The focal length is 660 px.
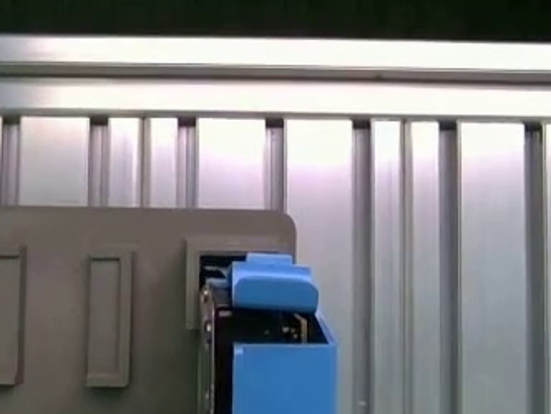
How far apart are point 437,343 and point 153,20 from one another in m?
0.90

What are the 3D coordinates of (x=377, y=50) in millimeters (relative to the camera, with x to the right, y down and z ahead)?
(46, -72, 307)

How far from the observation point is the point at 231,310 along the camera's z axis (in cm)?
13.7

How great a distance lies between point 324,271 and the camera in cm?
29.9

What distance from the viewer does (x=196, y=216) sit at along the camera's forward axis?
0.29 meters

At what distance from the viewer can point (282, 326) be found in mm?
137

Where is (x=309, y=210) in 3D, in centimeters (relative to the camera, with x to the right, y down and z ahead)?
(1.5, 0.1, 30.1)

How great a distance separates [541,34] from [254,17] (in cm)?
49.6

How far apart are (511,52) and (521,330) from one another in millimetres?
127

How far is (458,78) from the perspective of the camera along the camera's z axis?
314mm

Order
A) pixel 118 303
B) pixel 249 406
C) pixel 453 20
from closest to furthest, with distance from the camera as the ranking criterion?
pixel 249 406 < pixel 118 303 < pixel 453 20

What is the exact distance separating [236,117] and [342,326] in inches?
4.18

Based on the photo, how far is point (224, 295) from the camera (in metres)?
0.14

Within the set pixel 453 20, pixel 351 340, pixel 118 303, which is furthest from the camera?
pixel 453 20

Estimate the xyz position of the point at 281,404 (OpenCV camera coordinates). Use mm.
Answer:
(1, 38, 126)

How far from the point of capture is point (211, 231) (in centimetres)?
28.7

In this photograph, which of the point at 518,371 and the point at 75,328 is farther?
the point at 518,371

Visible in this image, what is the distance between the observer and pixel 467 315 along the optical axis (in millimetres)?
307

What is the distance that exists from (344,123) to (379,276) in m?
0.07

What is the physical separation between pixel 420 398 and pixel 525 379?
49 millimetres

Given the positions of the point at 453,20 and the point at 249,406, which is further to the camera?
the point at 453,20

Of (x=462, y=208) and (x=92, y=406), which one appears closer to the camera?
(x=92, y=406)

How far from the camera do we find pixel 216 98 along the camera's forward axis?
29.8 cm
